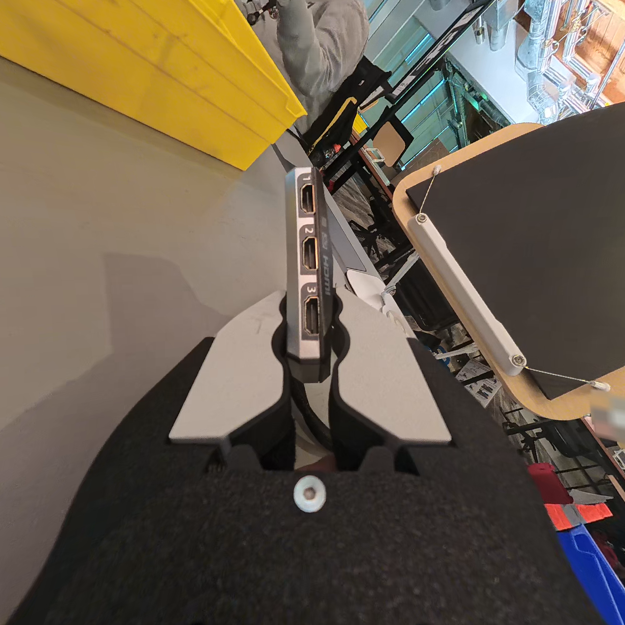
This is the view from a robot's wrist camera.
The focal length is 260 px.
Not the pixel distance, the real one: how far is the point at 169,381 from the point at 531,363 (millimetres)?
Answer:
336mm.
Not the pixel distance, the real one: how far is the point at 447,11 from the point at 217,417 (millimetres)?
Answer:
7040mm.
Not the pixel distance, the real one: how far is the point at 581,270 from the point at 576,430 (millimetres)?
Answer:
4378mm.
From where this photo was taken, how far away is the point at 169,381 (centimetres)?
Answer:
7.6cm.
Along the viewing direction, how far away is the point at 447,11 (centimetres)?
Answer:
439.3cm.
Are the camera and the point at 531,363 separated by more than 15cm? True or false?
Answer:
True.
